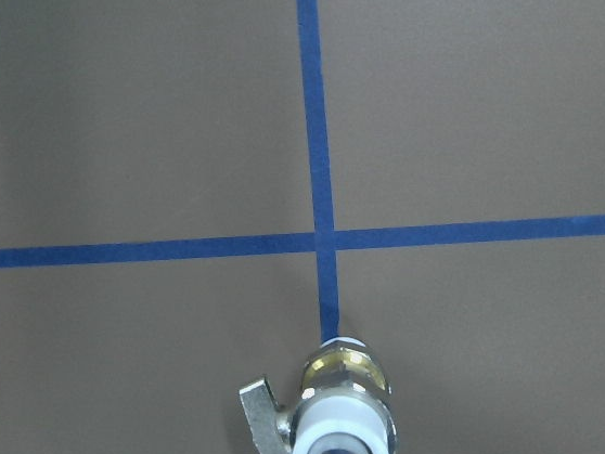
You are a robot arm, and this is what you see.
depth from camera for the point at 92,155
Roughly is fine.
10 inches
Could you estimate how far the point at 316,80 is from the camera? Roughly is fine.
10 inches
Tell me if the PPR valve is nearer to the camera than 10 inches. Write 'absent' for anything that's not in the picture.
yes
